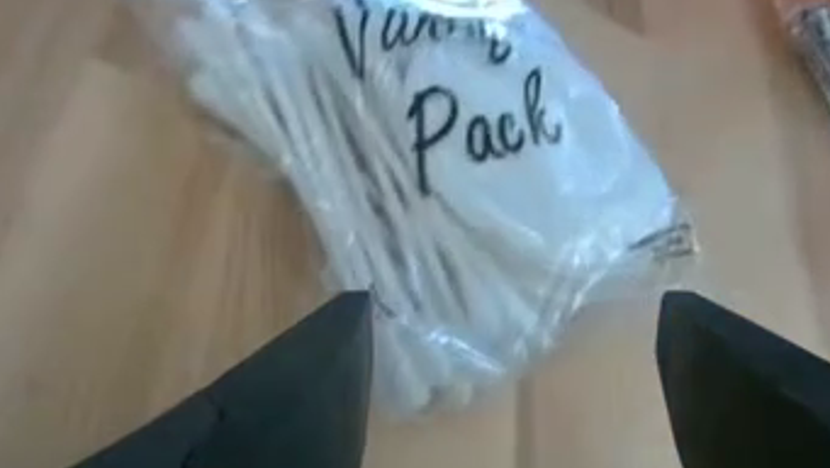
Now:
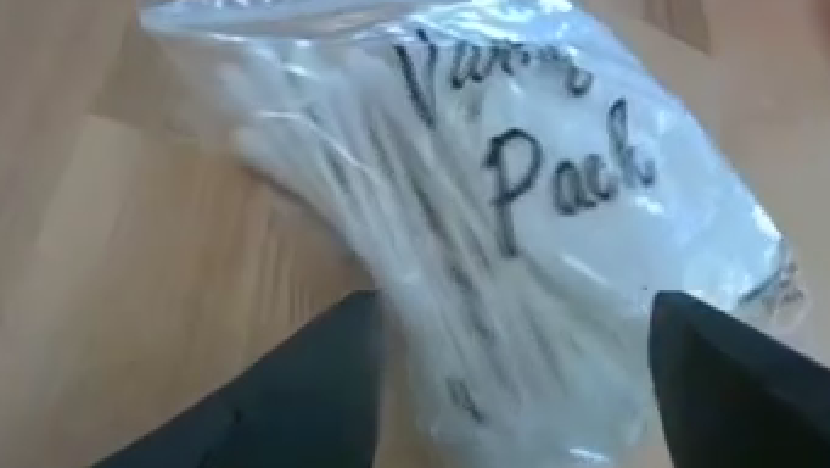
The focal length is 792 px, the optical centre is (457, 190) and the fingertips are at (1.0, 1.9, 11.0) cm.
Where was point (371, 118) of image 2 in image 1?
[310, 70]
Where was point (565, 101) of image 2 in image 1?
[485, 67]
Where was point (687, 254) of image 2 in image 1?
[587, 203]
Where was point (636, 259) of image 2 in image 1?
[538, 204]
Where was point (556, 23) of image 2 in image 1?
[488, 4]
